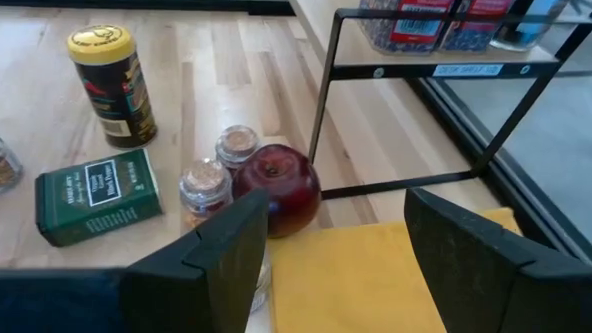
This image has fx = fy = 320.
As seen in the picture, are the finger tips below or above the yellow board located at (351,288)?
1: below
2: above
2
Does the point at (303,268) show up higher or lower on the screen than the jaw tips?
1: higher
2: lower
2
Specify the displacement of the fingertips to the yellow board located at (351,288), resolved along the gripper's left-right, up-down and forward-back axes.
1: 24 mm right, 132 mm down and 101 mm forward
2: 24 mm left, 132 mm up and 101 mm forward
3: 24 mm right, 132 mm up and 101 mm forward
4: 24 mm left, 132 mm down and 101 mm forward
1
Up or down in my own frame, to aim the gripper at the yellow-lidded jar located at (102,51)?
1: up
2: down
1
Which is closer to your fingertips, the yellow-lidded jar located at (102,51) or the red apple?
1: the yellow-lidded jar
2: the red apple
2
